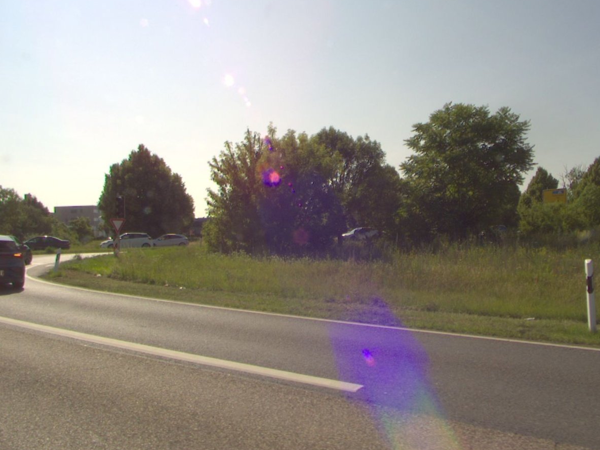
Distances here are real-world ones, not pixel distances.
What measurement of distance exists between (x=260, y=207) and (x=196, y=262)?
6175 mm

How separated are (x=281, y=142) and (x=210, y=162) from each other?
5070 mm

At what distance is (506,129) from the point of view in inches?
1328

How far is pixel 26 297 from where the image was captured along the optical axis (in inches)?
487

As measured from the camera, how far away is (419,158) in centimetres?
3881

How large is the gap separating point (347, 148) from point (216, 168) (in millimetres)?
9542

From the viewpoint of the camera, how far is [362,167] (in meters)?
33.0

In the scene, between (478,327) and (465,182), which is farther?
(465,182)

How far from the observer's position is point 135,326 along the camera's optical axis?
8.42 m

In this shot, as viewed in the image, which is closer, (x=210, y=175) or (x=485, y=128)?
(x=210, y=175)

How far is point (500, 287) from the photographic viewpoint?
12167 millimetres

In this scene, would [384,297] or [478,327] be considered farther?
[384,297]

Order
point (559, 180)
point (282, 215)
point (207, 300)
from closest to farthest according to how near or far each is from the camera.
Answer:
point (207, 300), point (282, 215), point (559, 180)

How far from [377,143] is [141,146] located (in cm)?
2970

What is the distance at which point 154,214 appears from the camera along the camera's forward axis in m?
51.5

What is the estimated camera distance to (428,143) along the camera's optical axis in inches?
1297

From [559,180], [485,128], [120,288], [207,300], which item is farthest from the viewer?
[559,180]

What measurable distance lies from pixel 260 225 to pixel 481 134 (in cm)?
1566

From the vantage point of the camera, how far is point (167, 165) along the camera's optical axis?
182 feet

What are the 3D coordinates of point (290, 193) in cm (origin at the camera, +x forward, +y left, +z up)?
(2656, 47, 160)

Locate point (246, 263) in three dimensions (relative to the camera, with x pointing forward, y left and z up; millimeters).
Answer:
(18970, 2040, -1404)

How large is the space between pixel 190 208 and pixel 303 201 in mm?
31197

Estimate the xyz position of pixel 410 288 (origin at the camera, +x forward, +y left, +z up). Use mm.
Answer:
(13274, -2978, -1646)
